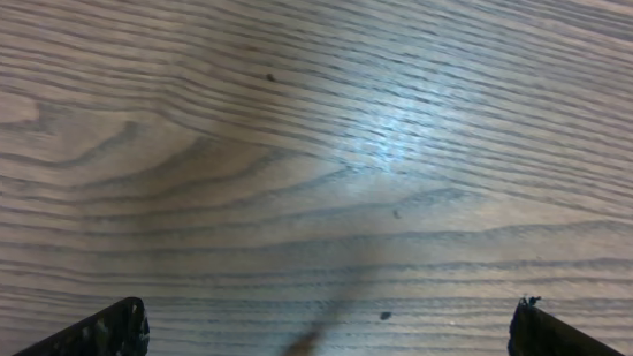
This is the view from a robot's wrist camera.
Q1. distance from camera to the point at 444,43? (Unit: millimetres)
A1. About 162 mm

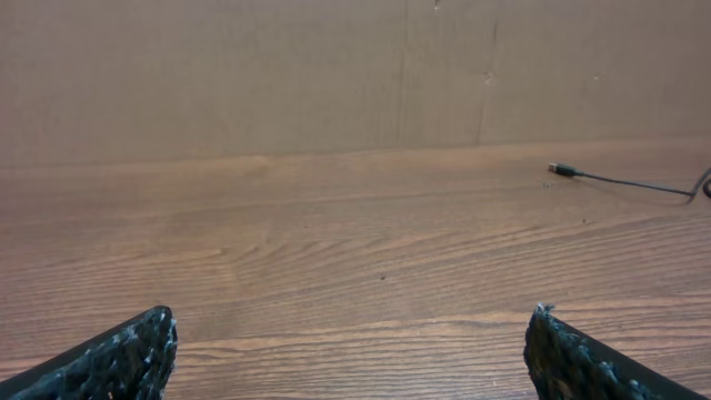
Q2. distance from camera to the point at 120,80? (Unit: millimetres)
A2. About 532 mm

